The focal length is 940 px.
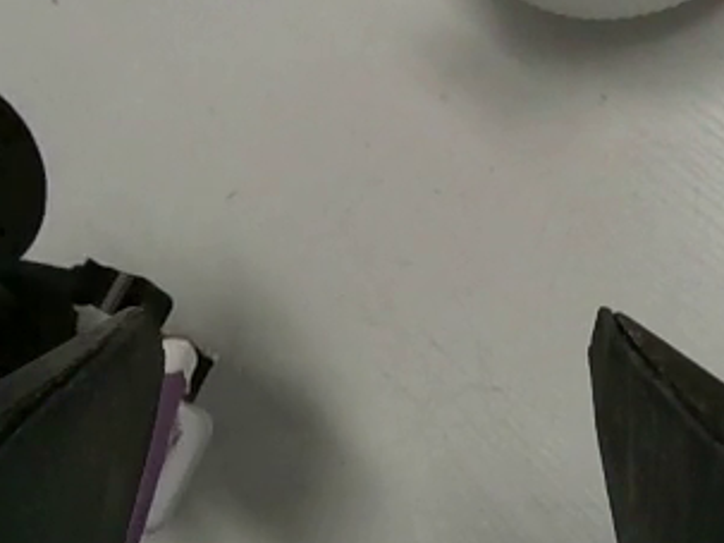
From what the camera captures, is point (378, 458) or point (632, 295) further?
point (378, 458)

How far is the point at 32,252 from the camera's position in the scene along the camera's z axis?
0.53 m

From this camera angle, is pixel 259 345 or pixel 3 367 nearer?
pixel 3 367

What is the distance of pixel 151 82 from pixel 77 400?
1.360 ft

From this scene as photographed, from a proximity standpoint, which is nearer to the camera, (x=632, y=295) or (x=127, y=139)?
(x=632, y=295)

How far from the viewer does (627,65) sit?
0.36m

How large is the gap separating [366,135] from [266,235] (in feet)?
0.23

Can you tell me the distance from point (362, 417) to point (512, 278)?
0.09m

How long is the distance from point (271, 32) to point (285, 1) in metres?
0.02

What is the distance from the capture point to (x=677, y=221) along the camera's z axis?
33.9cm

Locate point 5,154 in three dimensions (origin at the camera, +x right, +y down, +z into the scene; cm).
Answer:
(-9.8, -3.3, 26.2)

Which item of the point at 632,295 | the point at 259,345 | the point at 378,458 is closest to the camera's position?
the point at 632,295

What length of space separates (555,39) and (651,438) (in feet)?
0.96

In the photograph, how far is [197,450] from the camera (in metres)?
0.30

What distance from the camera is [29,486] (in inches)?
4.02

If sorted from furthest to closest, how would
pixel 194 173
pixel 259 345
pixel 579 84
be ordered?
pixel 194 173 > pixel 259 345 > pixel 579 84

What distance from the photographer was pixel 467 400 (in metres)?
0.38

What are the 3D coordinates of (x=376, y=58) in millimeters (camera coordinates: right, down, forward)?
(7, -98, 425)

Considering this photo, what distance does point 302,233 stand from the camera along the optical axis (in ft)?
1.42

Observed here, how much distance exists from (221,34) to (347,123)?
100mm

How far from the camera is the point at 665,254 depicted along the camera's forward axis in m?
0.34

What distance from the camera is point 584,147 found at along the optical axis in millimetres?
364

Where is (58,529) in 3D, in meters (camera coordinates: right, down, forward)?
(-0.035, 0.029, 0.110)
